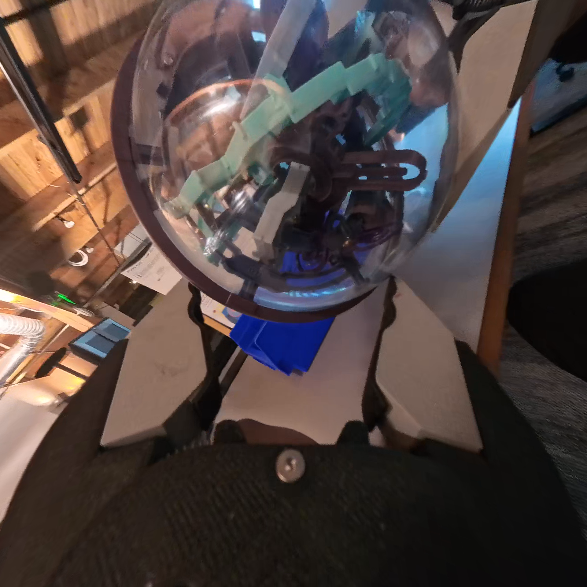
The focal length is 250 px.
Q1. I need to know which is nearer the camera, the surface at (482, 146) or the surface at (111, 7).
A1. The surface at (482, 146).

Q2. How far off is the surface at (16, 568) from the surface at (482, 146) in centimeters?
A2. ~20.9 cm.

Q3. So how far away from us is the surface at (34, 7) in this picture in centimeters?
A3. ~211.0 cm.

